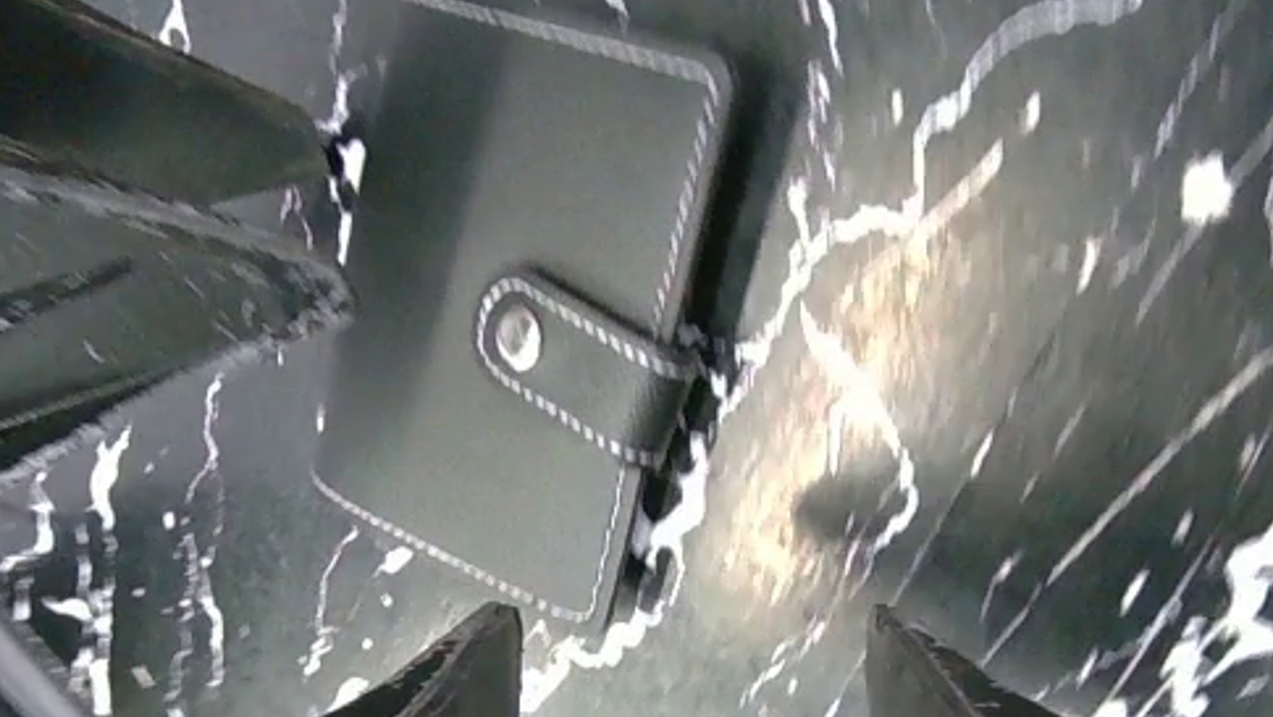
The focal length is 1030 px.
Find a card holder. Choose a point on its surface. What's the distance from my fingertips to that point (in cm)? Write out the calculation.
Where the fingertips would meet: pixel (696, 636), depth ≈ 14.9 cm
Card holder: pixel (515, 379), depth ≈ 18.5 cm
Ahead = object depth − fingertip depth = 18.5 − 14.9 = 3.6 cm
Right of the fingertips ≈ -3.3 cm
Down from the fingertips ≈ -4.1 cm
Straight-line distance = √(ahead² + right² + down²) = √(3.6² + (-3.3)² + (-4.1)²) = 6.4 cm
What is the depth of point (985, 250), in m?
0.153
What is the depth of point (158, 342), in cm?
16.3
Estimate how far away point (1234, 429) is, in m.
0.140
